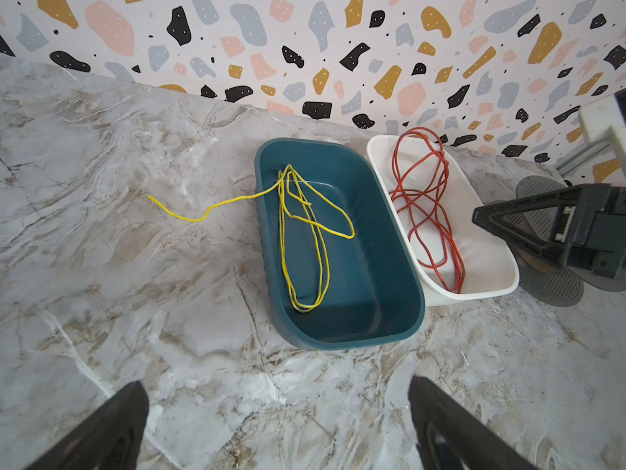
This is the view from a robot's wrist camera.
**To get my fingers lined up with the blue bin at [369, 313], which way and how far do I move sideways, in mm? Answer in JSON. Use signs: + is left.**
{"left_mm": -113}

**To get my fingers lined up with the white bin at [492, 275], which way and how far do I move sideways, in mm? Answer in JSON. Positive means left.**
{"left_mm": -290}

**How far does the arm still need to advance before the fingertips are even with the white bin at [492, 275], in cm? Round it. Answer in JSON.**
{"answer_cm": 24}

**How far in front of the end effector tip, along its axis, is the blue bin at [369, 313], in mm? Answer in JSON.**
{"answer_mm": 193}

